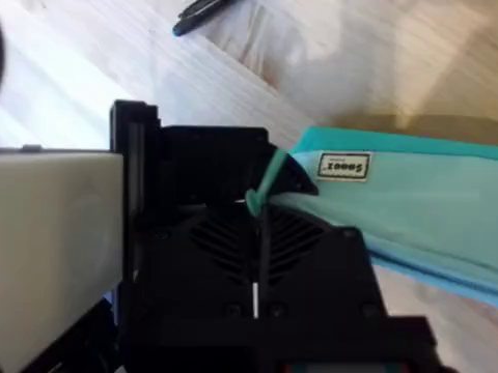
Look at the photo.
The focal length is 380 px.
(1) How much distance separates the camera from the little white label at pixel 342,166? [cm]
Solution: Roughly 24.5 cm.
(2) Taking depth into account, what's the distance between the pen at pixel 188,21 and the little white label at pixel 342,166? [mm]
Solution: Somewhere around 170 mm.
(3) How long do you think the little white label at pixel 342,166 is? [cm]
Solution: I'd say 3.1 cm.
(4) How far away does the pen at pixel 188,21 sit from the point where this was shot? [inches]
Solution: About 11.9 in from the camera.
